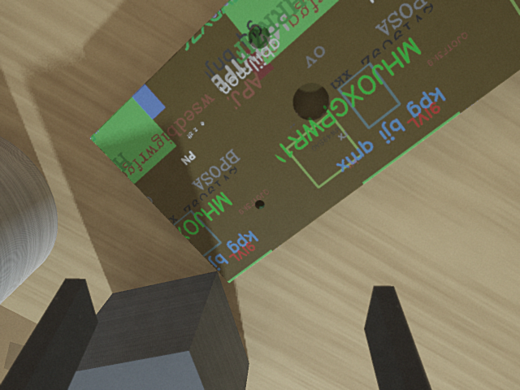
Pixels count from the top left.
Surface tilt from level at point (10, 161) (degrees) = 86
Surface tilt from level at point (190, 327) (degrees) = 90
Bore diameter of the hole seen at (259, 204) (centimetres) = 0.4
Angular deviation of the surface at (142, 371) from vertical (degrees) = 90
